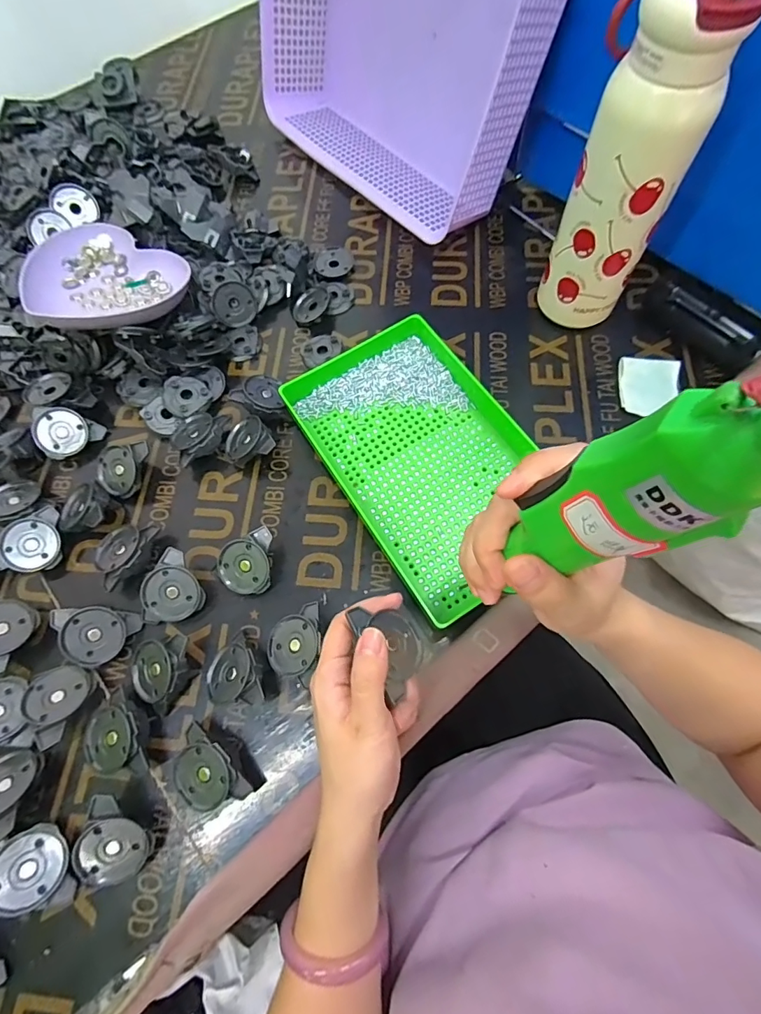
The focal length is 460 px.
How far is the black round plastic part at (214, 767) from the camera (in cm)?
31.7
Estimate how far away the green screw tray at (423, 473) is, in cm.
40.4
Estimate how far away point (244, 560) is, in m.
0.36
